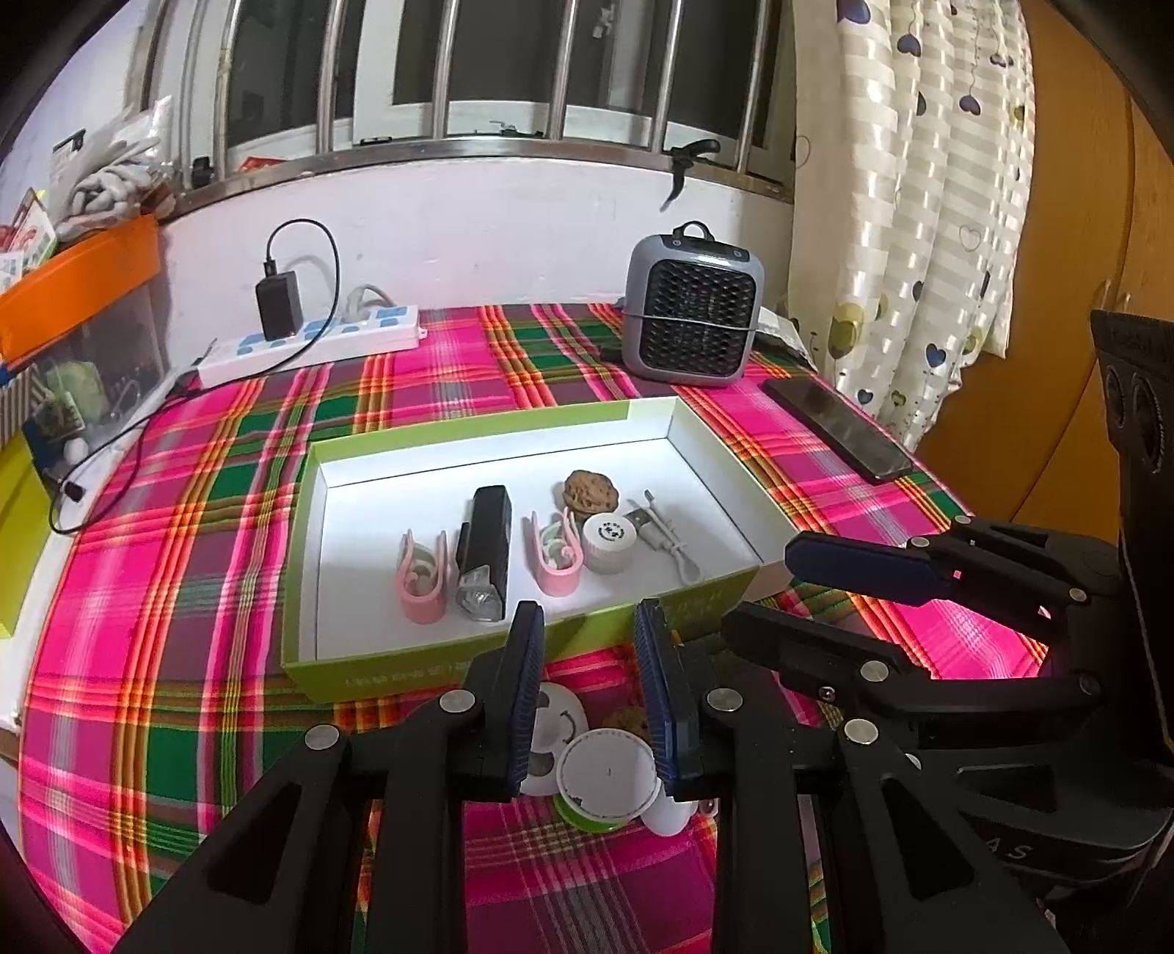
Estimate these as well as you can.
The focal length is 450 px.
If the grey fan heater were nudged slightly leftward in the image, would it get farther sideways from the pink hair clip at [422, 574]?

No.

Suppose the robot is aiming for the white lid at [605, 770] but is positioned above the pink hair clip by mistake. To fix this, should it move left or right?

Right.

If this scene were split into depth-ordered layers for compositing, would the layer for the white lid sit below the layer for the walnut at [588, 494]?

No.

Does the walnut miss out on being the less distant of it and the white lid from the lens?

Yes.

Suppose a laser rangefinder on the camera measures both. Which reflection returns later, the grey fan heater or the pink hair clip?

The grey fan heater.

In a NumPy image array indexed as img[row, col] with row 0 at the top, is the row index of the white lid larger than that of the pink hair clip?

Yes.

